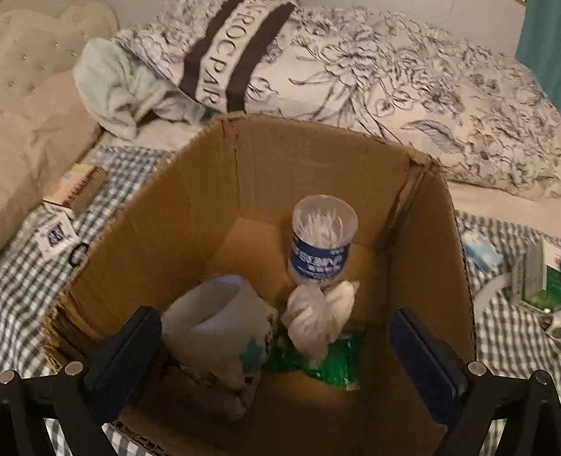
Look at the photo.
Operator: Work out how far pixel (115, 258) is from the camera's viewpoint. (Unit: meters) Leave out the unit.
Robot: 0.164
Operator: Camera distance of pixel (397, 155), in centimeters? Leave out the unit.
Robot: 24.5
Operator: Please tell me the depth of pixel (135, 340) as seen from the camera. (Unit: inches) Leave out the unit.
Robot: 3.2
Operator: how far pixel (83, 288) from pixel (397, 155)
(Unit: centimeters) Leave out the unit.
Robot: 27.8
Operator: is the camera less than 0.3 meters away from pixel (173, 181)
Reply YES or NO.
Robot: YES
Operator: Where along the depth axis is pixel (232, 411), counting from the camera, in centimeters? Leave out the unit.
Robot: 19.3
